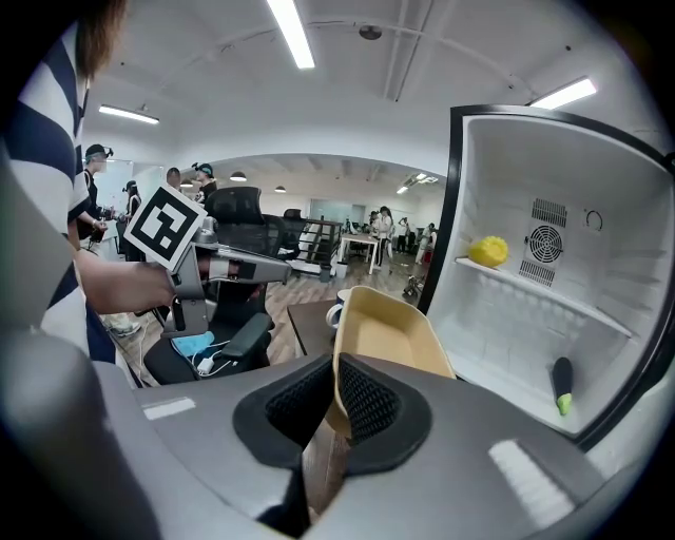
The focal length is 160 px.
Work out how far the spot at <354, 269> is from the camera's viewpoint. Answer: Approximately 3.669 m.
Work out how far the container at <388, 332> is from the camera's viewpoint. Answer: Approximately 0.186 m.
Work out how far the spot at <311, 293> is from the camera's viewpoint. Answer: Approximately 2.285 m.
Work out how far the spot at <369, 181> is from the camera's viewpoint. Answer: Approximately 4.151 m.
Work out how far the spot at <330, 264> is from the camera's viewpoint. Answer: Approximately 2.995 m.
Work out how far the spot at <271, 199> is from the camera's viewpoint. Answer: Approximately 4.169 m.
